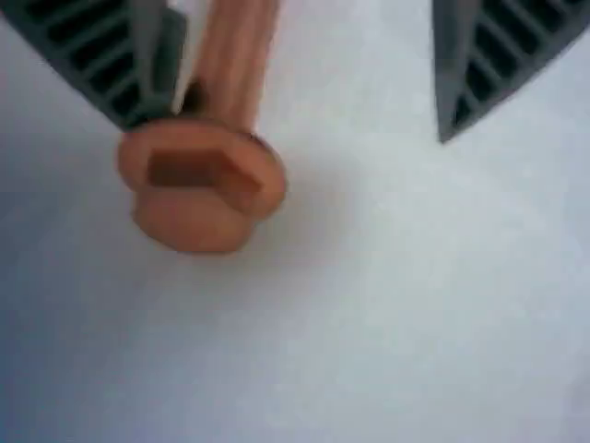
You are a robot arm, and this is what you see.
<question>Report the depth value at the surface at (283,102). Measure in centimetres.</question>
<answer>~13.5 cm.</answer>
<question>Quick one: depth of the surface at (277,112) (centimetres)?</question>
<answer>~13.6 cm.</answer>
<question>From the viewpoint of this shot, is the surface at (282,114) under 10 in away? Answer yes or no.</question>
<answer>Yes.</answer>
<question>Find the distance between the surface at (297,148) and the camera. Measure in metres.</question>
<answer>~0.138 m.</answer>
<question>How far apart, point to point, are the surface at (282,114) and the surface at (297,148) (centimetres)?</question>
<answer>~1.2 cm.</answer>
